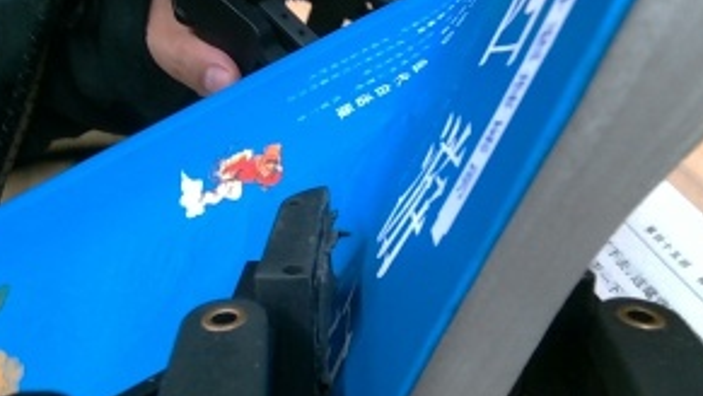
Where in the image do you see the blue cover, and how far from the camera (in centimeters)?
(148, 254), 16.1 centimeters

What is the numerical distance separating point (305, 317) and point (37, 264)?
132mm

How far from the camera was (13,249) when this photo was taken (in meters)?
0.17

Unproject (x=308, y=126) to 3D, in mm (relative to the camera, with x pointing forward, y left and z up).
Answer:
(170, 14, 23)

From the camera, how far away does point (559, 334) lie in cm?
7.6

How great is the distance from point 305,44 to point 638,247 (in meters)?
0.17

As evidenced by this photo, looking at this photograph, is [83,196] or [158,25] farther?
[158,25]

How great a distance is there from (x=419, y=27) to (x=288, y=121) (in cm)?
5.4

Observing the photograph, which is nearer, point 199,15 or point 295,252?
point 295,252

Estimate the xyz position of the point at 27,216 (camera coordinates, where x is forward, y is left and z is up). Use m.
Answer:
(0.182, 0.112, -0.006)

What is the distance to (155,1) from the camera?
251mm

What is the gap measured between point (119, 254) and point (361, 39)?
10.6 centimetres

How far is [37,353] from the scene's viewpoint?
14.7 centimetres

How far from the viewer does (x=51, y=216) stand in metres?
0.18

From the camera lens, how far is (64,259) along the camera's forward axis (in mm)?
167

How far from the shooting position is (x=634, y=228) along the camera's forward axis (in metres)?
0.25

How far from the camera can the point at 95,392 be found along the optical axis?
122 millimetres

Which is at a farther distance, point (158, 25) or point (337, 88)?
point (158, 25)
